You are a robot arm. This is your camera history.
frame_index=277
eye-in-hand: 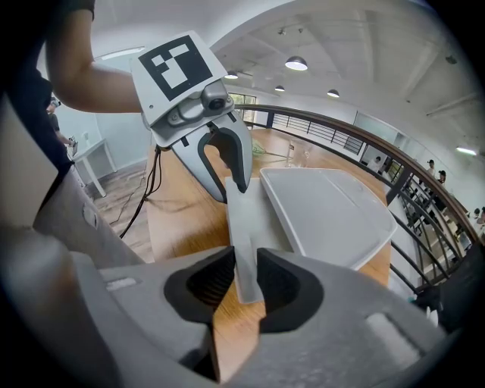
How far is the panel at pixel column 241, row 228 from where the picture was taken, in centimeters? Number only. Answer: 13.1
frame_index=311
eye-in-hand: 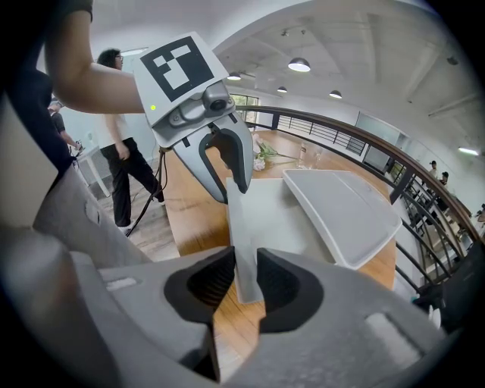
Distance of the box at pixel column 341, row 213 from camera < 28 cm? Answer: Yes.
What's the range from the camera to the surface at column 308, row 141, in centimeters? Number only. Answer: 87.2
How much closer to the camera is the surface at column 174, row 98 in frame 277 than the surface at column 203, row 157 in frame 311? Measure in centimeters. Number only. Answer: 5.1
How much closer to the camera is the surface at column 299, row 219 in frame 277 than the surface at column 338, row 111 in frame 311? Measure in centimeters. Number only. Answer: 329.8
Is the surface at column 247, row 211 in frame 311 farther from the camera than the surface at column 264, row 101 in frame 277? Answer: No.
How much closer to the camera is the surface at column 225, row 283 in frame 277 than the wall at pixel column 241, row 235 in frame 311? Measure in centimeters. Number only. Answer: 4.1
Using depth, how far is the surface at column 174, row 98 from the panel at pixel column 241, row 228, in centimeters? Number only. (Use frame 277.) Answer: 15.3
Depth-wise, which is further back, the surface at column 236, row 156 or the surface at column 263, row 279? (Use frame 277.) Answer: surface at column 236, row 156
